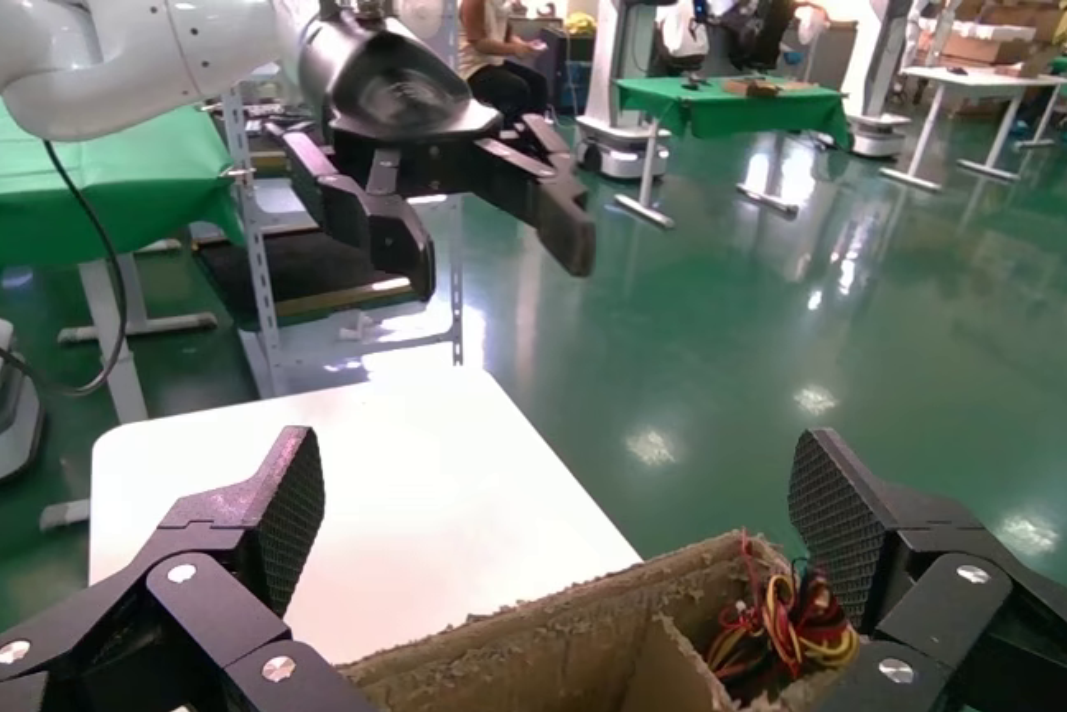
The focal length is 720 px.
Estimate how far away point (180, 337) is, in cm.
244.1
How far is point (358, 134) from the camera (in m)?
0.326
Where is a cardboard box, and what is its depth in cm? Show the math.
Position in the image: (990, 53)
Edges: (946, 47), (1028, 55)
Apparent size = sqrt((1028 - 946)**2 + (55 - 47)**2) = 82 px
Physical size ~ 59.7 cm
Distance = focal length * physical size / apparent size = 720 * 59.7 / 82 = 524.2 cm
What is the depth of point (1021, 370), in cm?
268.3
